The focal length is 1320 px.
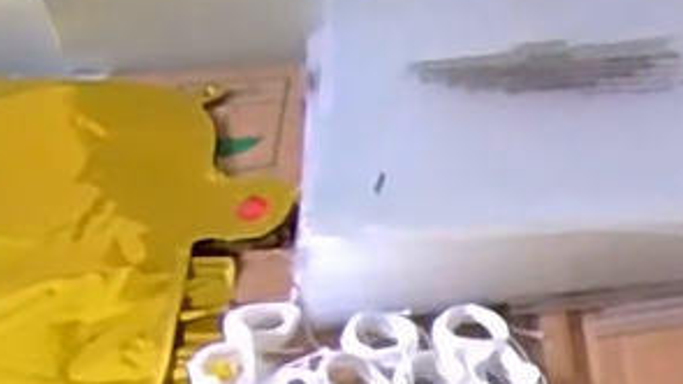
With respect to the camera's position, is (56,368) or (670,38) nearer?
(56,368)

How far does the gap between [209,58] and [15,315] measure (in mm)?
243

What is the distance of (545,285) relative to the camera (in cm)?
50.6

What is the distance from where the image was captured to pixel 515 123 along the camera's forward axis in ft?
1.838

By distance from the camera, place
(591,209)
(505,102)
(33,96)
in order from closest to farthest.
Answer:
(591,209) → (505,102) → (33,96)

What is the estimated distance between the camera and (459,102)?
0.577m

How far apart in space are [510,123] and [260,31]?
25.0 centimetres

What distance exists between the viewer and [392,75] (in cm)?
60.7

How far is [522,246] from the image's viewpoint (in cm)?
50.4

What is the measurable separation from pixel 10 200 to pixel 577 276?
0.860 ft

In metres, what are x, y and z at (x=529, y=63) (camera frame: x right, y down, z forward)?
(0.086, -0.059, 0.598)

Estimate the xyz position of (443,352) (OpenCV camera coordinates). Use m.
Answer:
(0.038, 0.060, 0.485)

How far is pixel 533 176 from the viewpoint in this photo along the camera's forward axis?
1.730ft

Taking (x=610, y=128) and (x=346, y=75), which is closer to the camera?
(x=610, y=128)

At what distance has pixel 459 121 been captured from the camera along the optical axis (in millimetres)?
566

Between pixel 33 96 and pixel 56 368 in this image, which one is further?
pixel 33 96

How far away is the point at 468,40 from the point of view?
0.619 meters

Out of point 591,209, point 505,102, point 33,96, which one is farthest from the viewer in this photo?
point 33,96

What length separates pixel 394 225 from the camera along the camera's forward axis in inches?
19.97

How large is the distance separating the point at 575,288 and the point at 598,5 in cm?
17.7

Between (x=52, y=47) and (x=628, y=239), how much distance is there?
0.355m

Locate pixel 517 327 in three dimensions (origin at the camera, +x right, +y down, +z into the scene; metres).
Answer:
(0.067, 0.052, 0.497)

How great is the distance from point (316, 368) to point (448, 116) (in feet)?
0.467
